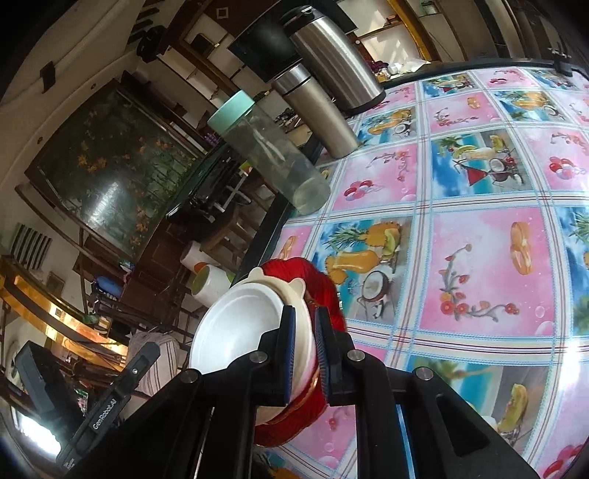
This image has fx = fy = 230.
> Is pixel (185, 328) set back farther from the camera than the green lid located at (232, 112)?
yep
> Let me know how far beyond pixel (306, 356) pixel (133, 192) sits along the viewing direction. In feet, please. Leave out the unit.
6.9
> Depth of the white bowl located at (235, 331) from the viewer, in feet? Leave out the unit.
0.8
> Tell me the distance from the viewpoint to pixel (374, 375). In feet, please. Leave out the unit.
0.2
